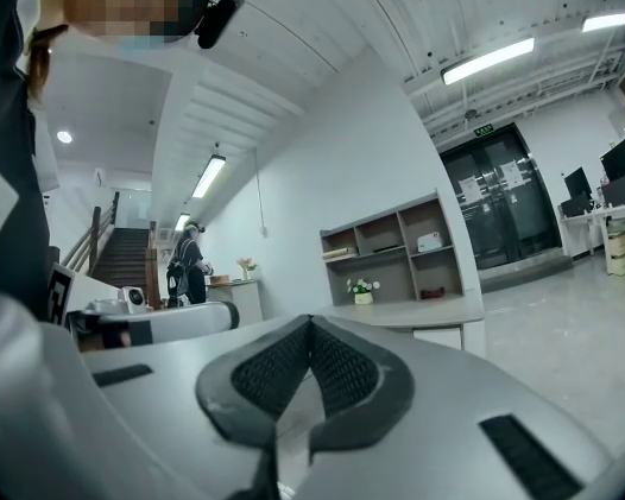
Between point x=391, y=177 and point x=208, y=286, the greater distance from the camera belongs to point x=208, y=286.
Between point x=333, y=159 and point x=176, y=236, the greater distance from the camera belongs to point x=176, y=236.
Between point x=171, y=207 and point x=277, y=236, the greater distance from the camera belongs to point x=171, y=207.
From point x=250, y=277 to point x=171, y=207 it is ten feet.
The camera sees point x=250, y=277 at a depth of eight feet.
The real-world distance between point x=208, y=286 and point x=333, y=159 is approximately eight feet.
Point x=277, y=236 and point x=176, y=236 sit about fifteen feet from each other.
